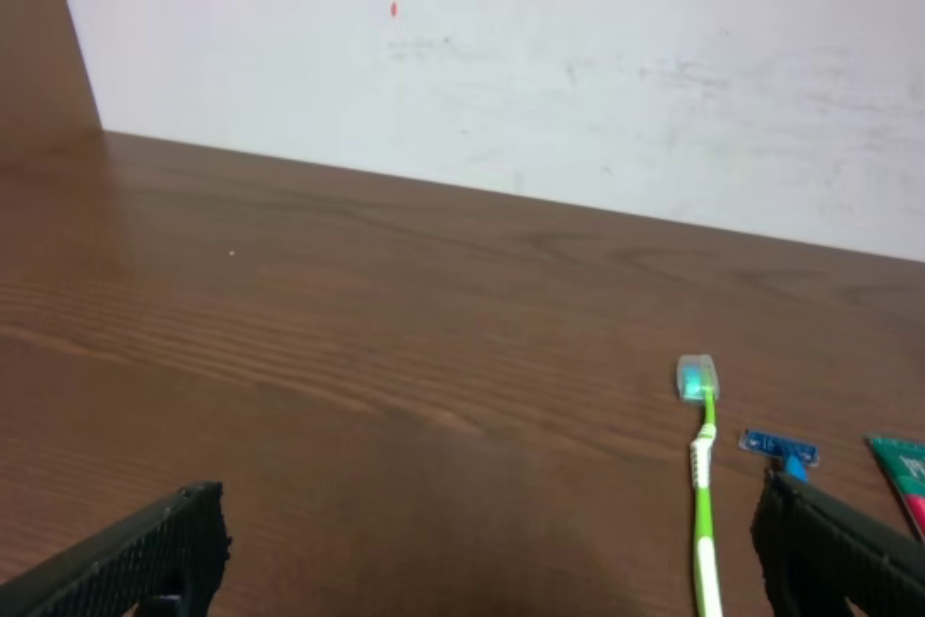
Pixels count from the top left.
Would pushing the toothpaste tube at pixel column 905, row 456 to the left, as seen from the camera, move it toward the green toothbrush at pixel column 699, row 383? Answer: Yes.
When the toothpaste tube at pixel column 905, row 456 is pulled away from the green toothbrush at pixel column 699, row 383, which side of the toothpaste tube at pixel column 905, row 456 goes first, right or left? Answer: Right.
